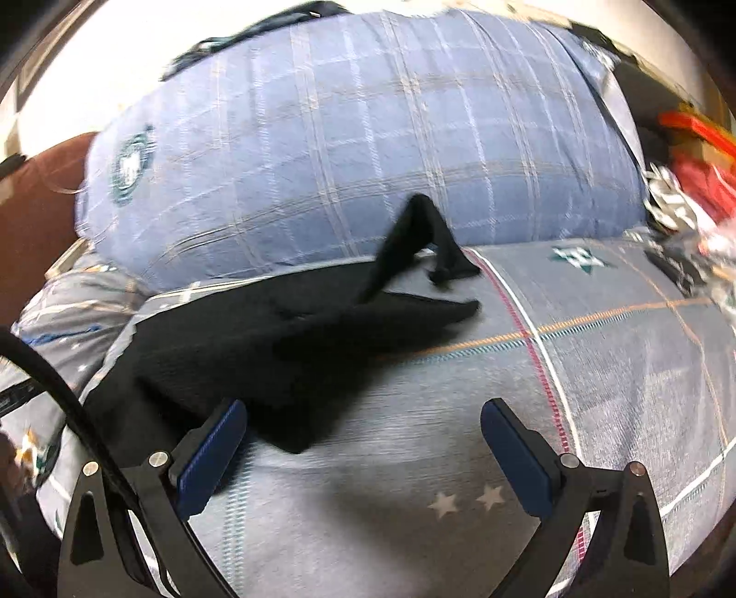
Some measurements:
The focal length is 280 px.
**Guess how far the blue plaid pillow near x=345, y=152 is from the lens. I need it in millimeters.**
363 mm

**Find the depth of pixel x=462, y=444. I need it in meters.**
0.166 m

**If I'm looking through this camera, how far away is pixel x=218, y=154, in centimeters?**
36.4 cm

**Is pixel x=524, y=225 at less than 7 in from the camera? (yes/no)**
no

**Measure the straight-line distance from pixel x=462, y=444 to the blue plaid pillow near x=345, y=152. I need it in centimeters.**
39.1 cm

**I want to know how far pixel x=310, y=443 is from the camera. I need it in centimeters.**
18.6 cm

